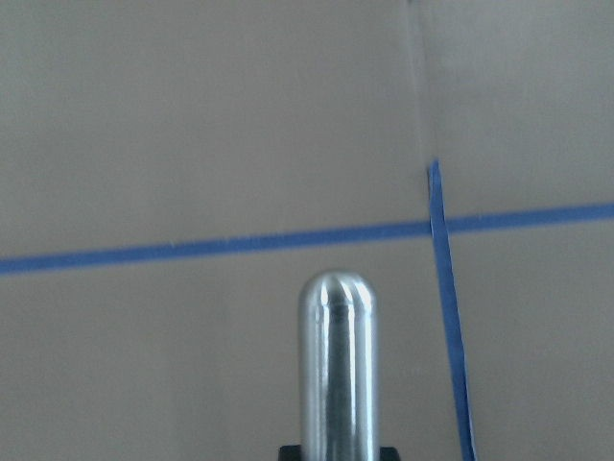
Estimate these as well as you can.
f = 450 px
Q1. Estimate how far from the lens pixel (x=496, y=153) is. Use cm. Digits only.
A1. 32.8

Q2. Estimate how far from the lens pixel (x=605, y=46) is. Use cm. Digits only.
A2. 34.4

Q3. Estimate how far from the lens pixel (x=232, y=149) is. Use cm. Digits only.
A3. 35.1

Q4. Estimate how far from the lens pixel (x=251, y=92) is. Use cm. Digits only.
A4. 36.4

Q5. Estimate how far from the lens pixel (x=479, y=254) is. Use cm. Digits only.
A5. 30.8

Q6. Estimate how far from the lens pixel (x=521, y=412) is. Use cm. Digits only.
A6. 27.7

